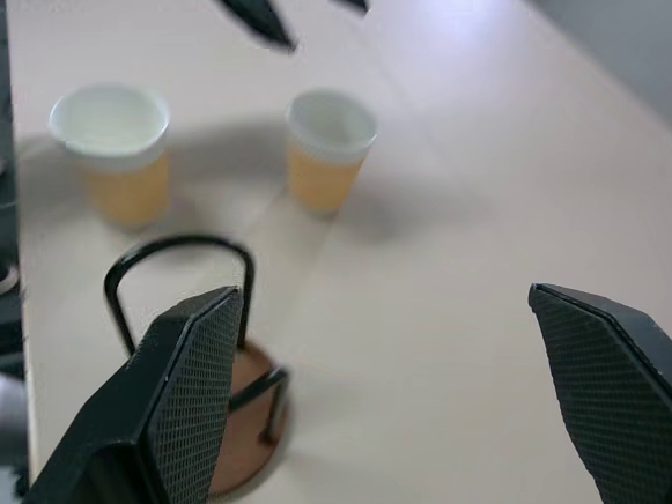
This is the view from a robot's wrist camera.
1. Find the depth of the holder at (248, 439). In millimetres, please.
~280 millimetres
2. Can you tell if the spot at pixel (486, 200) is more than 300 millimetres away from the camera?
yes
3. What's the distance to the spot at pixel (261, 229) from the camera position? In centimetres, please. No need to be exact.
~38 centimetres
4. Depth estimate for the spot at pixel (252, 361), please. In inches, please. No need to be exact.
~12 inches
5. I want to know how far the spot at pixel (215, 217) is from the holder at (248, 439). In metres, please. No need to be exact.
~0.18 metres
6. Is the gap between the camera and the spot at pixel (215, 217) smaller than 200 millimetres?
no
